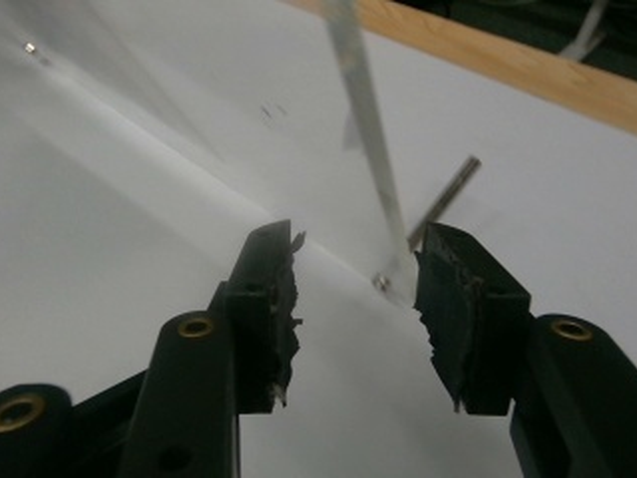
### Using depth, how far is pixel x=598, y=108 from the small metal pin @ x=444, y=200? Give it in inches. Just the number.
6.4

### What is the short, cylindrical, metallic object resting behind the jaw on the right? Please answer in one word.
Rod

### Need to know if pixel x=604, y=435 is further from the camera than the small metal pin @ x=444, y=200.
No.

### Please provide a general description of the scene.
Two dark gripper jaws with ragged inner edges extend over a pale, smooth surface. A short metal rod and a narrow translucent strip are visible beyond the jaws, along with small shiny metal pieces. A light wooden edge runs across the upper right corner.

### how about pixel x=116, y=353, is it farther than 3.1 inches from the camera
Yes.

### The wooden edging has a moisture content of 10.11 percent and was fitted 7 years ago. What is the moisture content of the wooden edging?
The moisture content of the wooden edging is 10.11 percent.

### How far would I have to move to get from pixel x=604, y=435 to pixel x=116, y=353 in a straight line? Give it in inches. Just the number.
6.9

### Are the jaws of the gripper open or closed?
They are open.

